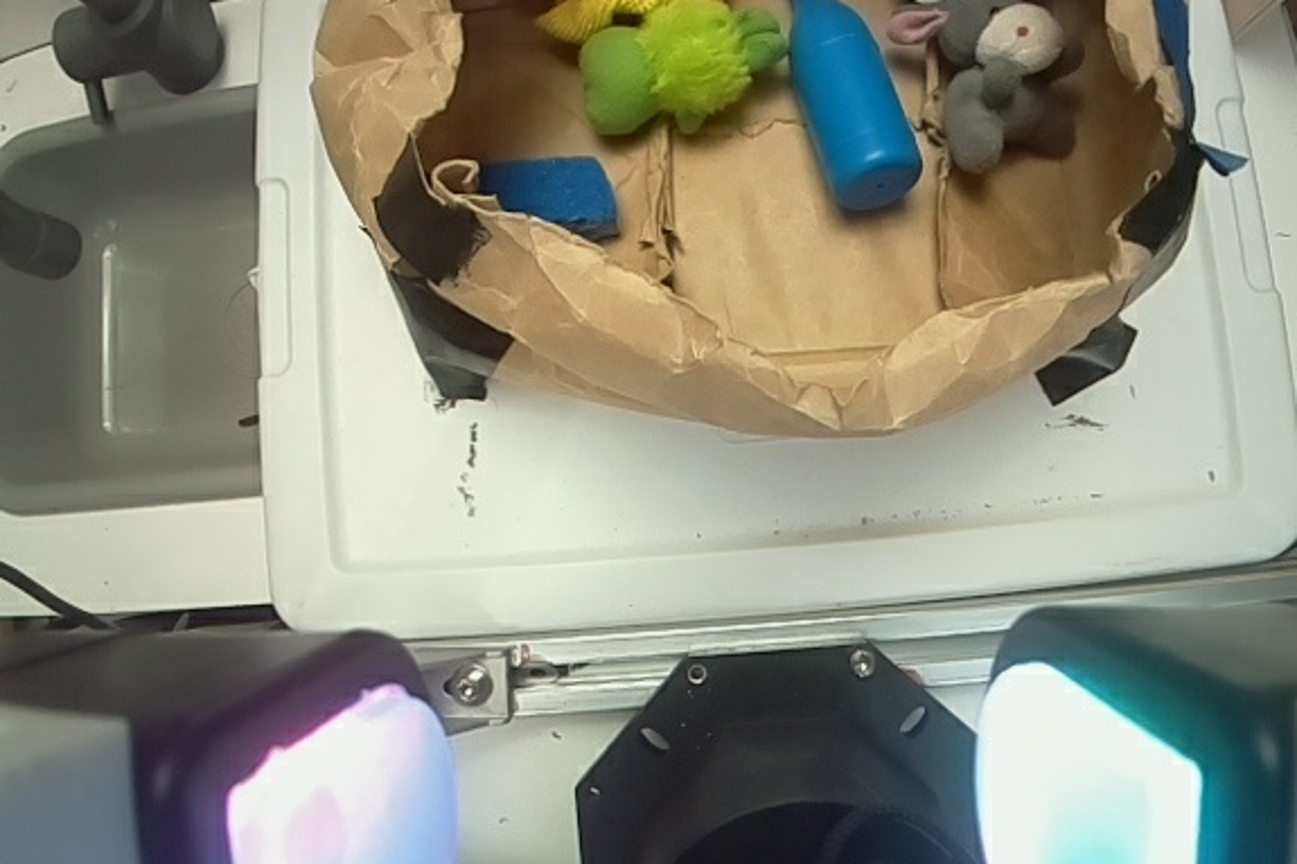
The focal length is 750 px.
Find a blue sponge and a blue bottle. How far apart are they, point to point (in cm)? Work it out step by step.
Blue sponge: pixel (556, 197), depth ≈ 27.0 cm
Blue bottle: pixel (846, 75), depth ≈ 26.2 cm
Difference across the image ≈ 11.3 cm
Depth difference = 27.0 - 26.2 = 0.8 cm
Total distance = sqrt(difference across the image^2 + depth difference^2) = sqrt(11.3^2 + 0.8^2) = 11.3 cm
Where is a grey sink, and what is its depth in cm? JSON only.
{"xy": [113, 316], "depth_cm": 38.5}
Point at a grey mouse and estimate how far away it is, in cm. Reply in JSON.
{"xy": [1002, 75], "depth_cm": 25.0}
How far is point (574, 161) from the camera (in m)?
0.274
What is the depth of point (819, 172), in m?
0.287
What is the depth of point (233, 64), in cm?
32.9
